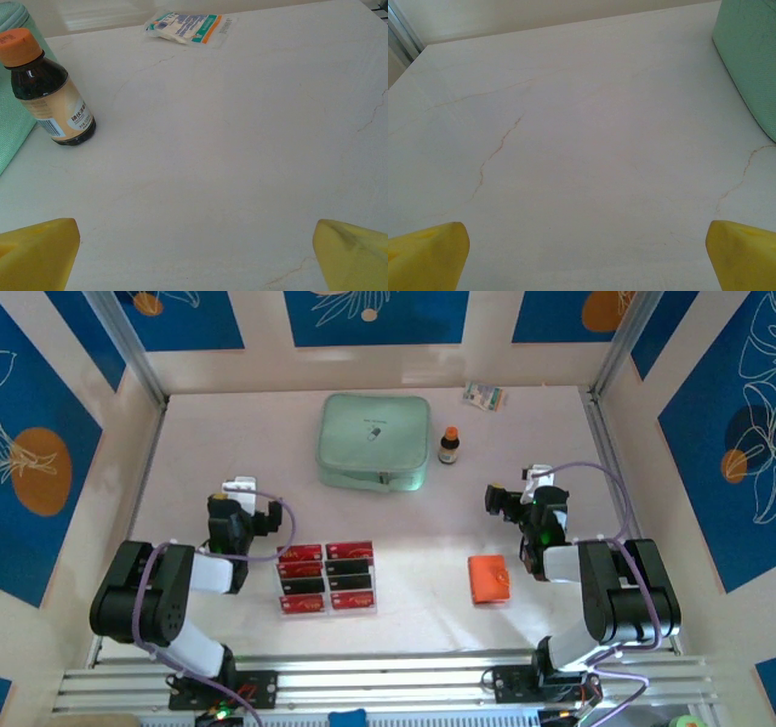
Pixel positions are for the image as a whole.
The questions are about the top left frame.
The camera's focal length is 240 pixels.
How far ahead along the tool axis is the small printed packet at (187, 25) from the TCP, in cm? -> The fingertips would draw even with the small printed packet at (187, 25) after a forward move of 32.5 centimetres.
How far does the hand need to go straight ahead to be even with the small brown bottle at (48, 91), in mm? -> The gripper's remaining advance to be level with the small brown bottle at (48, 91) is 116 millimetres.
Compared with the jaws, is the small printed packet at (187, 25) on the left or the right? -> The side of the gripper that the small printed packet at (187, 25) is on is the left.
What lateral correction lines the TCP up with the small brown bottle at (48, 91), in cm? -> The off-center distance of the small brown bottle at (48, 91) from the gripper centerline is 11.7 centimetres left.
